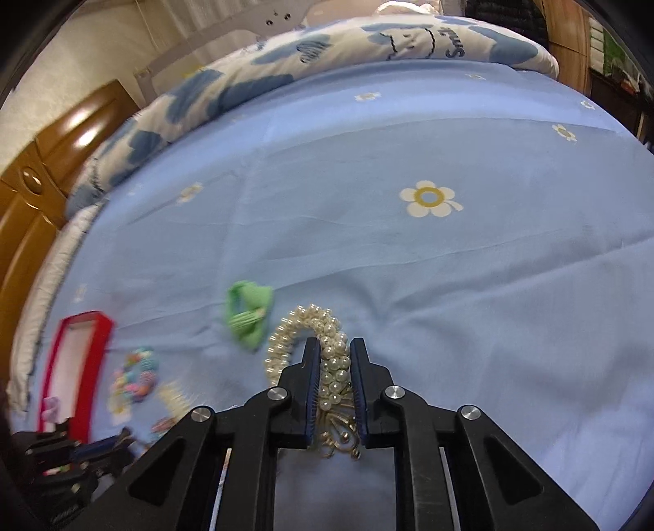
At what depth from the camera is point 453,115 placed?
26.9 centimetres

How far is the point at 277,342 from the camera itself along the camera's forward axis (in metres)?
0.14

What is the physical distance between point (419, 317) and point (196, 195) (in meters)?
0.33

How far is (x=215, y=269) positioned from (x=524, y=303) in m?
0.24

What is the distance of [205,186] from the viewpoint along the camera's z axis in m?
0.32

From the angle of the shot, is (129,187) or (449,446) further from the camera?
(129,187)

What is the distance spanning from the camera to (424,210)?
0.610 ft

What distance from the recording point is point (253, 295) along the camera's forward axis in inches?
6.58

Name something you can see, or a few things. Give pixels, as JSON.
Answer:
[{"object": "pearl bracelet", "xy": [327, 326]}, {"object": "wooden cabinet", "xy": [41, 175]}, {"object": "quilt", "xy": [327, 53]}]

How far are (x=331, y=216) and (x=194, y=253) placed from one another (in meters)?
0.15

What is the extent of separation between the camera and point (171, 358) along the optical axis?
17.1cm

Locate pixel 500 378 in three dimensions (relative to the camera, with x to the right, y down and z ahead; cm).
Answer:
(9.0, 5.3, 10.7)

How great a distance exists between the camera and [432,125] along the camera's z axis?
0.26 metres

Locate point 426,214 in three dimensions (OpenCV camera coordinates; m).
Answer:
(0.073, -0.052, 0.184)

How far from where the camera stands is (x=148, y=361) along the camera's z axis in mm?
174

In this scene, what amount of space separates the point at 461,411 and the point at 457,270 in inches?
4.27

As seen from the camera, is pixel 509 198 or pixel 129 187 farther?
pixel 129 187
